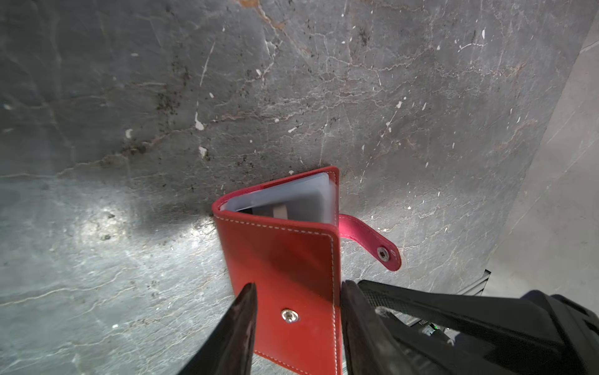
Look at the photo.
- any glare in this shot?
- Yes, a bright reflection on the surface at left.
- The strap seen at (368, 239) — how far ahead of the fingertips along the approach axis? Answer in a sentence.
- In the gripper's forward direction, the gap from the tips to the strap seen at (368, 239) measures 5.7 centimeters.
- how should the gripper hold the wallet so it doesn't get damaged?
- Grip it gently by the sides.
- How big is the sideways gap from the hand to the metal snap stud seen at (289, 316), and which way? Answer in a sentence.
- Measured left/right from the fingertips, the metal snap stud seen at (289, 316) sits 0.4 centimeters to the left.
- Say whether the arm needs to shift left or right to align with the strap seen at (368, 239). Answer in a sentence.
- For alignment with the strap seen at (368, 239), the direction of travel is right.
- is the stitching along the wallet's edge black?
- No, the stitching is a pale, light colour.
